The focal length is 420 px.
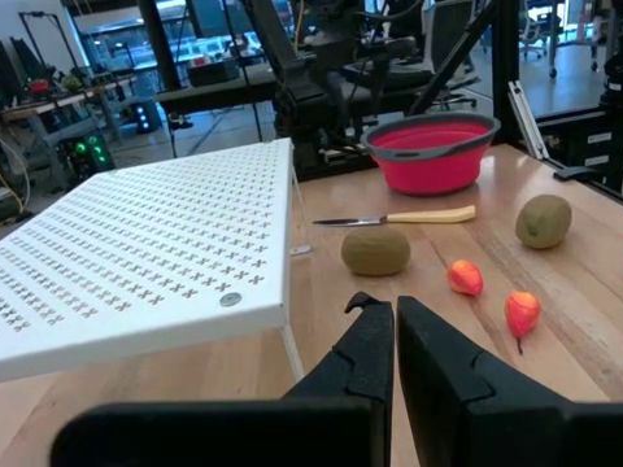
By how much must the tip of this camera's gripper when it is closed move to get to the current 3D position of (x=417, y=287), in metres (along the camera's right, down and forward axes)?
(0.084, 0.033, 0.296)

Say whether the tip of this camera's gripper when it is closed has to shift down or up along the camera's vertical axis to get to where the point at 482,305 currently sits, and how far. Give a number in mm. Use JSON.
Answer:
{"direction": "down", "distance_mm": 44}

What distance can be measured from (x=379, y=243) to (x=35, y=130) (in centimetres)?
467.2

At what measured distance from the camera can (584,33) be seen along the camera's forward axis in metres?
4.167

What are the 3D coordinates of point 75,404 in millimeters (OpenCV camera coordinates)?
(-192, 140, 360)

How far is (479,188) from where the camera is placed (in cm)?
58.2

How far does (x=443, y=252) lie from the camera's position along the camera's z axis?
451mm

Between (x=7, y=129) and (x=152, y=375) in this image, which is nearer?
(x=152, y=375)

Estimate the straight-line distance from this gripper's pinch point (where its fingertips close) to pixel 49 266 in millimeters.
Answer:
239

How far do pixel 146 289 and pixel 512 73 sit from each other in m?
0.712

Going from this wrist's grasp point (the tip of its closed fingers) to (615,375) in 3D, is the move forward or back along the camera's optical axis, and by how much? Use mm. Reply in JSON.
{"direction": "forward", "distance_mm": 154}

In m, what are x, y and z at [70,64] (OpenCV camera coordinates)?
(-2.654, -1.880, 4.919)

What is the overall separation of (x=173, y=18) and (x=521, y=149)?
1.019 metres

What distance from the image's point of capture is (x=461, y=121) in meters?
0.633

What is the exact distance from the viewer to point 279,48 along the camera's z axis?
27.53 inches

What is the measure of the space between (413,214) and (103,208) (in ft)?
1.133

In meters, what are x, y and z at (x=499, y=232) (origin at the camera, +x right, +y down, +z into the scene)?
(0.215, -0.001, 0.463)

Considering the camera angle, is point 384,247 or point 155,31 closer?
point 384,247

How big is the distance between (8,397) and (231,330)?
1.048 feet

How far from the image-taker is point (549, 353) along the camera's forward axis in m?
0.292

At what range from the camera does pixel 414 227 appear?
1.692 ft

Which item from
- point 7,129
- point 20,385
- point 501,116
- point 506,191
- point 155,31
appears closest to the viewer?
point 20,385

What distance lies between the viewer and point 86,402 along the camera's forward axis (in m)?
0.359

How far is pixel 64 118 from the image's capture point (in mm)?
4773

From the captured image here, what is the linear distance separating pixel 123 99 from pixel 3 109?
4.865ft

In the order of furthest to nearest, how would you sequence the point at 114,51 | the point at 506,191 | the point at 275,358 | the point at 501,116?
the point at 114,51 > the point at 501,116 > the point at 506,191 > the point at 275,358

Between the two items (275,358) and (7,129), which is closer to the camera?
(275,358)
